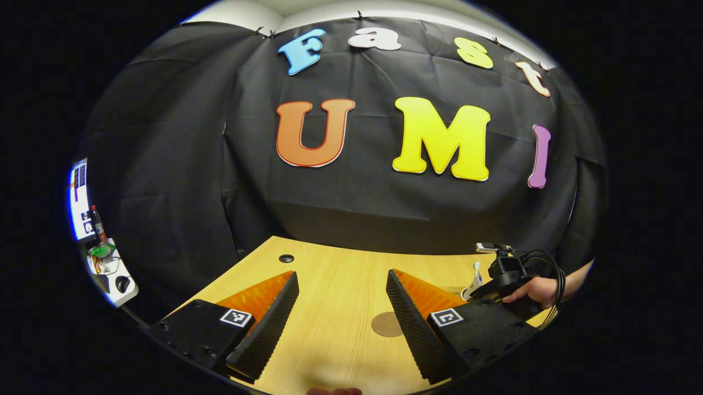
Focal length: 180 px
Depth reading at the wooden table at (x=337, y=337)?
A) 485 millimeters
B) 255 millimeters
B
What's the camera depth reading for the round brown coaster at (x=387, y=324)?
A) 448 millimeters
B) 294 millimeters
B
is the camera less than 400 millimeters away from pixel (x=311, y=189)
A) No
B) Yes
A
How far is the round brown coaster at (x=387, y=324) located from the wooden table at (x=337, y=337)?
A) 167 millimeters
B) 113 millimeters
B
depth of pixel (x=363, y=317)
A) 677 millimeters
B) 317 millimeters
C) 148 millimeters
B
